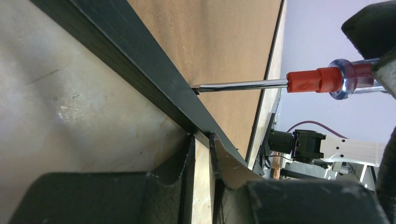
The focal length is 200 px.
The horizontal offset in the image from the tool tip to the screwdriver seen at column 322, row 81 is seven centimetres to the right.
